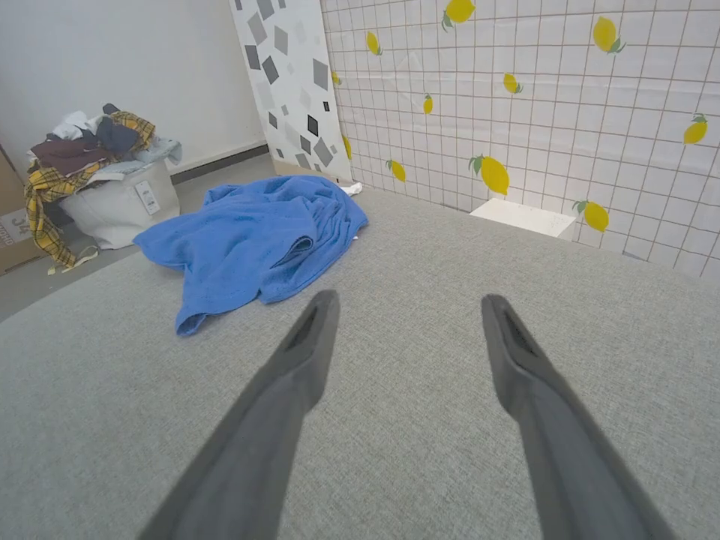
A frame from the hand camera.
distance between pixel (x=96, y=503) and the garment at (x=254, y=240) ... 221mm
